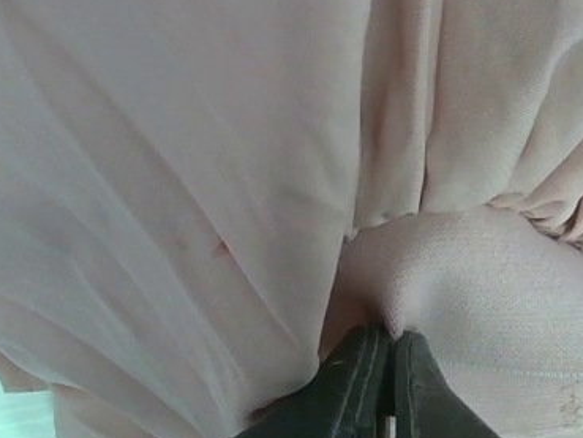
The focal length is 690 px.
1. Tell me the distance between pixel column 409, row 362 and pixel column 493, row 10. (Unit: centimeters)
approx. 6.3 centimeters
2. Distance of pixel column 272, row 226 relative to pixel column 103, row 350? (Unit: centimeters)
approx. 4.9 centimeters
3. Estimate the distance between the camera and pixel column 419, row 108. (Unit: centimeters)
approx. 12.4 centimeters
4. Give the depth of pixel column 409, row 362 relative to the camera. (Unit: centimeters)
approx. 11.4 centimeters
5. What is the distance between the camera and pixel column 103, row 350? (Unit: centimeters)
approx. 14.3 centimeters
6. Please report the distance between the lens and pixel column 272, row 226. (Unit: centimeters)
approx. 11.7 centimeters
7. camera to pixel column 338, row 318 distance pls
(Unit: centimeters)
approx. 14.4 centimeters
